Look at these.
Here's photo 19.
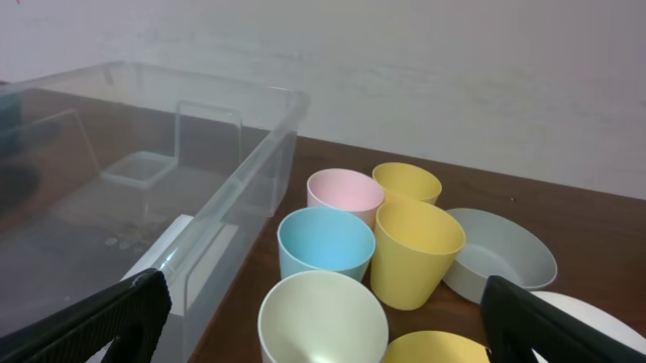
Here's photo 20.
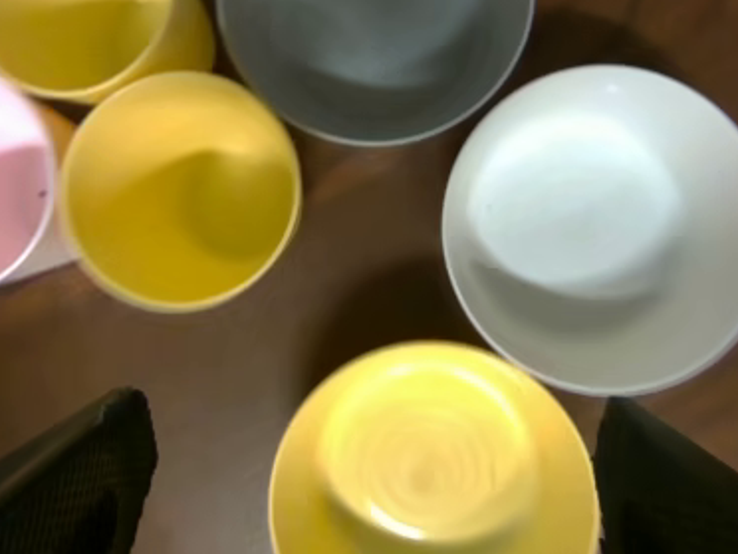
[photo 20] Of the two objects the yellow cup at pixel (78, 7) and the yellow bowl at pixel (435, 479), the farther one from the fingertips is the yellow cup.
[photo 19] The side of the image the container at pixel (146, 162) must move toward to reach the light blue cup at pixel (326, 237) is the right.
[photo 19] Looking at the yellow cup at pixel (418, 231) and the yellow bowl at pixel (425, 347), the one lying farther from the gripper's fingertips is the yellow cup.
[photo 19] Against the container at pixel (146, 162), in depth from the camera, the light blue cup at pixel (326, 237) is closer.
